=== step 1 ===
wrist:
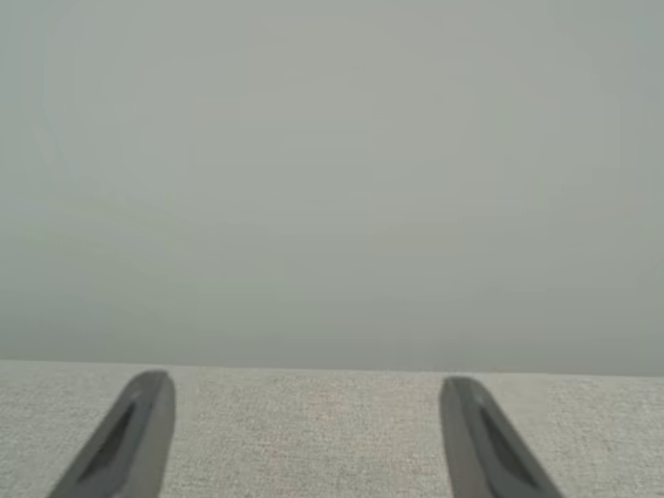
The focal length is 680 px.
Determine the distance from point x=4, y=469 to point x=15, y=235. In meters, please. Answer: Roughly 0.356 m
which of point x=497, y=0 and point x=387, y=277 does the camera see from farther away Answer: Point x=387, y=277
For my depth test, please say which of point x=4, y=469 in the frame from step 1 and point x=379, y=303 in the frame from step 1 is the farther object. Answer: Point x=379, y=303 in the frame from step 1
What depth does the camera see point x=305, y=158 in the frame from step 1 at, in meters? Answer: Roughly 0.563 m
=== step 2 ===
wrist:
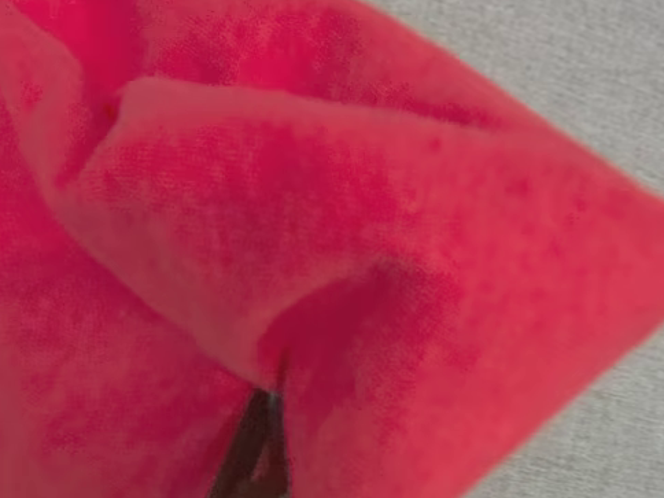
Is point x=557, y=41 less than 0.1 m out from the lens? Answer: No
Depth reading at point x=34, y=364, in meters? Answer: Roughly 0.149 m
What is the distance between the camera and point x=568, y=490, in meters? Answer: Roughly 0.226 m
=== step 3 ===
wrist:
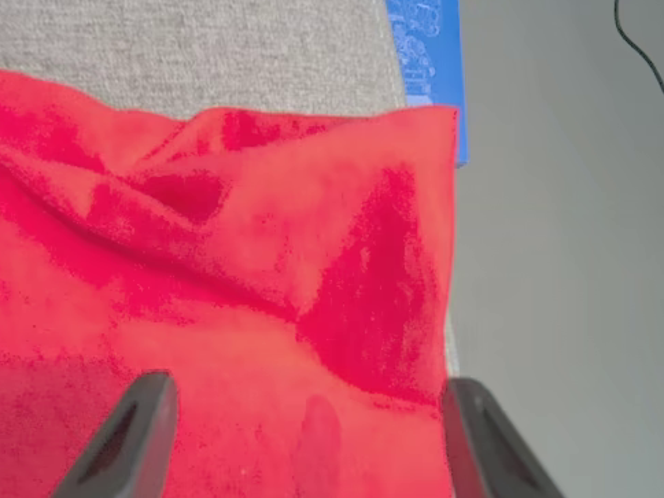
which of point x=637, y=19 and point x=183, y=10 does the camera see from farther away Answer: Point x=637, y=19
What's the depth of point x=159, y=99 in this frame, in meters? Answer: Roughly 0.202 m
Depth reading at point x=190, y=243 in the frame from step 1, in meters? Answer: Roughly 0.611 m
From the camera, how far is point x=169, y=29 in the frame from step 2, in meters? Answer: Roughly 0.155 m
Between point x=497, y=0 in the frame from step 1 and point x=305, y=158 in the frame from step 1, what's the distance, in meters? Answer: Roughly 0.180 m
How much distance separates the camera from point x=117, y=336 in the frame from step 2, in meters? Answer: Roughly 0.151 m
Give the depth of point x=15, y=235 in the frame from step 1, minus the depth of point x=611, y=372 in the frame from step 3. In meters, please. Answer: -0.253 m
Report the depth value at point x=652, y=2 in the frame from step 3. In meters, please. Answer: Roughly 1.080 m
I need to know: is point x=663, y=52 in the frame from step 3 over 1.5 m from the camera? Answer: No
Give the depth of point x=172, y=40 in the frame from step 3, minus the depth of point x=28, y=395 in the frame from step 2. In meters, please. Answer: 0.061 m
